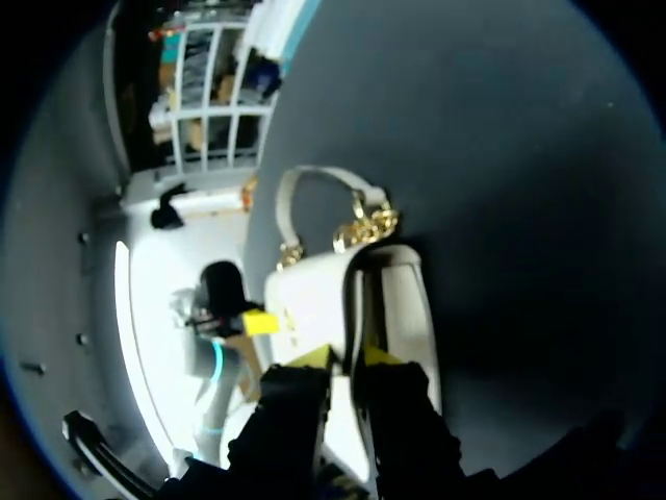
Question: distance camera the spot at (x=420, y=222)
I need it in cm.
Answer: Approximately 10.6 cm.

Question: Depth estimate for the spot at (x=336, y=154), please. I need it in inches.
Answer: Its depth is about 6.4 in.

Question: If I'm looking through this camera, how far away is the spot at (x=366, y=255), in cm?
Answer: Maybe 10.9 cm.

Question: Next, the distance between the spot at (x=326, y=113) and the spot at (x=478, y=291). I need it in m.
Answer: Estimated: 0.181 m.

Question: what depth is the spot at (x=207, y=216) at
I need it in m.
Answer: 2.715 m.

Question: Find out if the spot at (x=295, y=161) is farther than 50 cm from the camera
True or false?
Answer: false

